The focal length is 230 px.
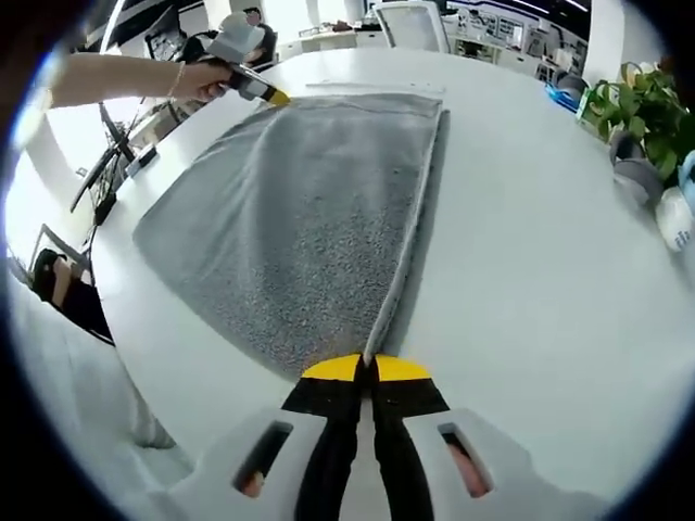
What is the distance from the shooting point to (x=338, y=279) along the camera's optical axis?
0.142 meters

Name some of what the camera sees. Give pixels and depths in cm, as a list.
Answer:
- white counter (544, 282): 12.9 cm

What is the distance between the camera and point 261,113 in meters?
0.306

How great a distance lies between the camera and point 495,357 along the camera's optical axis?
0.111m

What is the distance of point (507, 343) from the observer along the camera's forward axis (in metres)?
0.113

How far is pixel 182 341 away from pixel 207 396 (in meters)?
0.051

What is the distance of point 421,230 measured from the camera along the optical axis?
16.2 cm

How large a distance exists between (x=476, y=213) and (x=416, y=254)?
0.067 metres

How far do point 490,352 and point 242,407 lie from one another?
15.9 centimetres

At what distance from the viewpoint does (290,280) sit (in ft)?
0.475

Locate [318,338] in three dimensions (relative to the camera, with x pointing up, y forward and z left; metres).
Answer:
(-0.049, 0.125, 0.023)

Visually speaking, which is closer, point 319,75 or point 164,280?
point 164,280

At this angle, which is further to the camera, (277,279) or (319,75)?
(319,75)

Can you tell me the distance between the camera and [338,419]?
60 millimetres

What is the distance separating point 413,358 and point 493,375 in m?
0.052

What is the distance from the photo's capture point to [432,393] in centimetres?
7.2

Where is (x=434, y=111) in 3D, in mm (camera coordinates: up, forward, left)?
(191, 254, -101)

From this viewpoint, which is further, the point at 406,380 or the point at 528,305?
the point at 528,305
